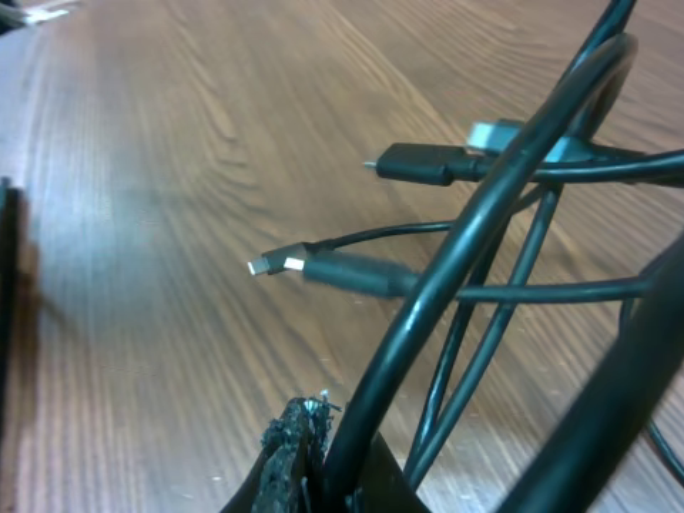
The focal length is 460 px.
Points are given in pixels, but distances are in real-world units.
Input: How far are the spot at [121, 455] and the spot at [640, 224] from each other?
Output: about 13 in
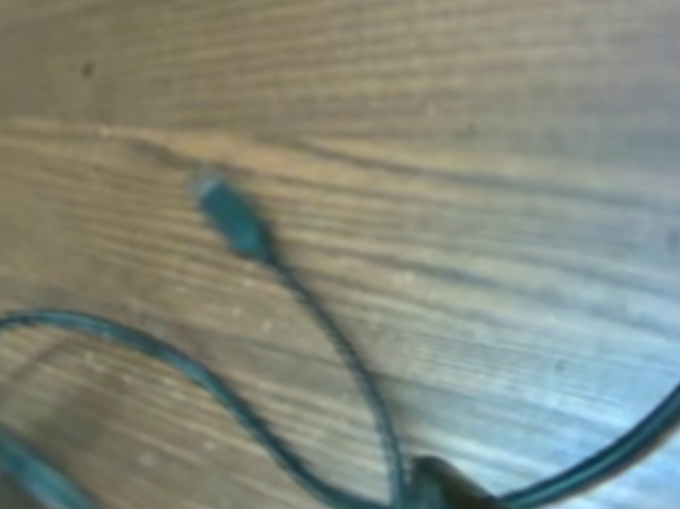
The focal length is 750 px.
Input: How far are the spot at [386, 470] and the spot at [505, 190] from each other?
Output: about 4 in
